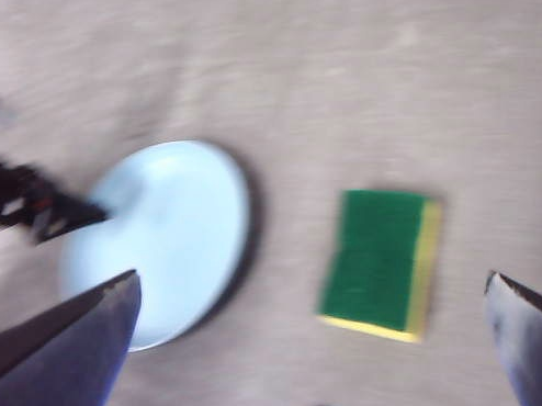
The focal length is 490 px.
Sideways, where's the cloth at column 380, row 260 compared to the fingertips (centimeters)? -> That's 4.7 centimeters right.
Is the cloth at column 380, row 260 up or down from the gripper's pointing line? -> It's down.
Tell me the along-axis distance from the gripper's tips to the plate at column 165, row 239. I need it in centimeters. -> 30.9 centimeters from the fingertips.
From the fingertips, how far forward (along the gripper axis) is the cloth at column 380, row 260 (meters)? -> 0.196 meters forward.
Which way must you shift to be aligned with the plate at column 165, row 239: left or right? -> Should be left.
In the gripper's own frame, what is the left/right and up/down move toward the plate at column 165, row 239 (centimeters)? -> Shift 14.4 centimeters left and 14.6 centimeters down.
